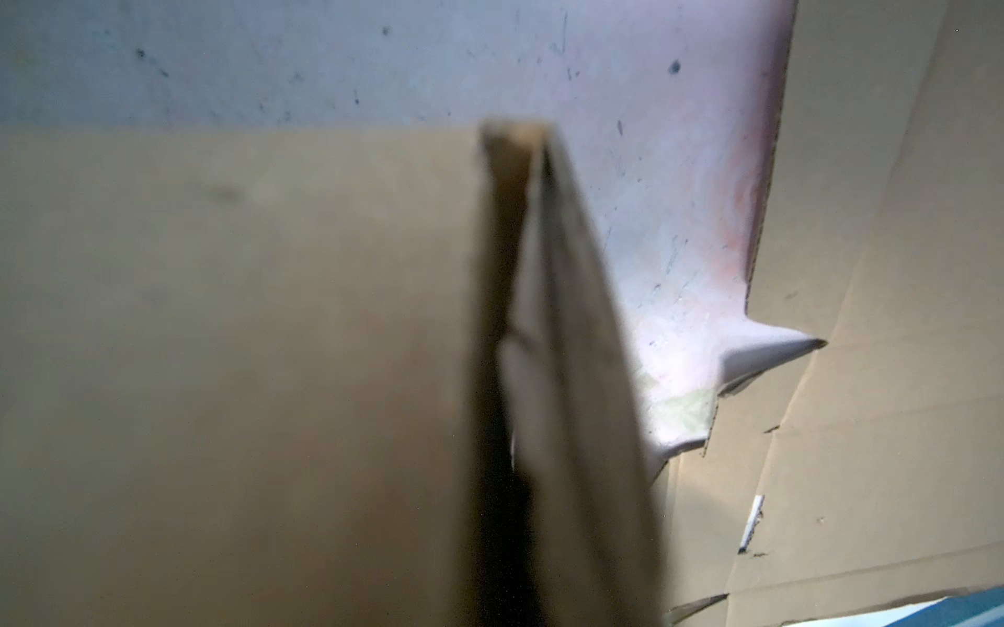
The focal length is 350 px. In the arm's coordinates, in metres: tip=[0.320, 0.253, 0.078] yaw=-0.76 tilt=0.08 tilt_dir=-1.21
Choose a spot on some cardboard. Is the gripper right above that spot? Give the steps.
Cardboard: at (863, 436)
Spot straight below the gripper: (495, 379)
Error right in the image ≈ 0.195 m
Error up in the image ≈ -0.048 m
Image right, in the arm's axes = (cos(yaw), sin(yaw)) = (cos(-0.76), sin(-0.76)) = (0.725, -0.689)
Image up, in the arm's axes = (-sin(yaw), cos(yaw)) = (0.689, 0.725)
Move = error right × image right + error up × image up = 0.195 × (0.725, -0.689) + (-0.048) × (0.689, 0.725) = (0.108, -0.169) m
Goal = tip + move = (0.320, 0.253) + (0.108, -0.169) = (0.428, 0.084) m
Distance to move = √(0.108² + (-0.169)²) = 0.201 m
Lined up (within 0.02 m)? 0.201 ≥ 0.02, so no
